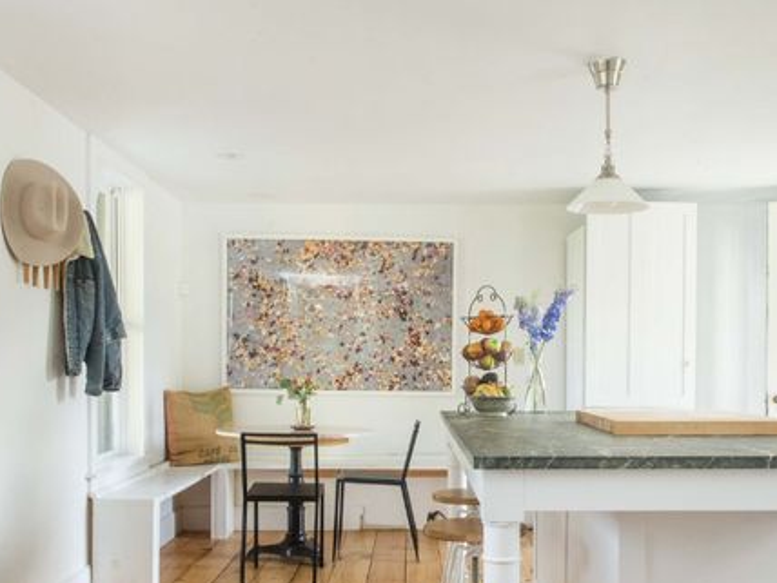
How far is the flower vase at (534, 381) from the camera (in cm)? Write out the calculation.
Edges: (540, 344), (534, 411)
Actual span ~ 27.6 cm
Span in the image = sqrt((540 - 534)**2 + (411 - 344)**2) = 67 px
Focal length ~ 840 px
Depth = focal length * actual span / span in the image = 840 * 27.6 / 67 = 346.0 cm
